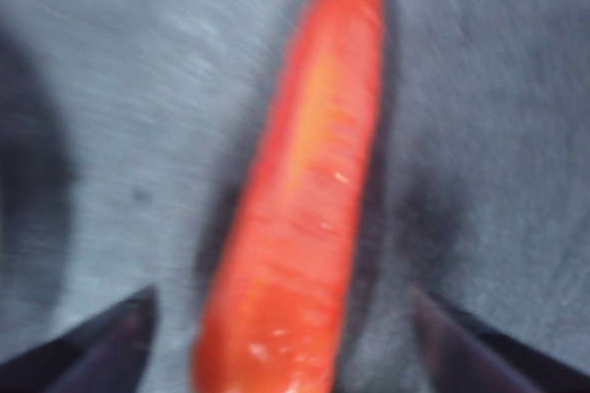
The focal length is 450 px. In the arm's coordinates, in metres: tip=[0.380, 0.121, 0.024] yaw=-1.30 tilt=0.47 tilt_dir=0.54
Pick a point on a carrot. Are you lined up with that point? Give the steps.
Carrot: at (292, 231)
Where the gripper would land: (285, 296)
Offset right in the picture: about 0.004 m
Offset up in the picture: about 0.019 m
Picture right, in the arm's axes = (cos(yaw), sin(yaw)) = (cos(-1.30), sin(-1.30)) = (0.267, -0.964)
Picture up, in the arm's axes = (-sin(yaw), cos(yaw)) = (0.964, 0.267)
Move = offset right * picture right + offset up * picture up = 0.004 * (0.267, -0.964) + 0.019 * (0.964, 0.267) = (0.019, 0.001) m
New position = tip + move = (0.380, 0.121) + (0.019, 0.001) = (0.399, 0.122) m
Distance to move = sqrt(0.019^2 + 0.001^2) = 0.019 m
Lined up (within 0.02 m)? 0.019 < 0.02, so yes
